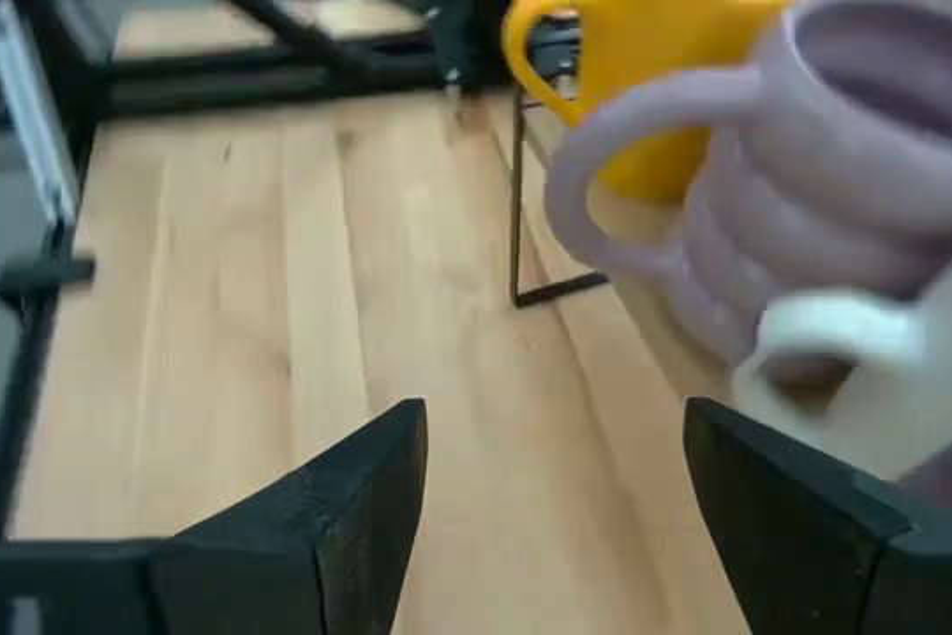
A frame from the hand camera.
Is the pale handle @ 848,325 leftwards compared to the claw? -> no
my fingertips and the thin black leg @ 522,298: how far apart? -> about 29.6 cm
Compute the distance along the gripper's forward axis from the finger tips to the pale handle @ 848,325. -> about 2.1 cm
wrist view, how much up or down to line the jaws with the pale handle @ 848,325? -> 1.1 cm up
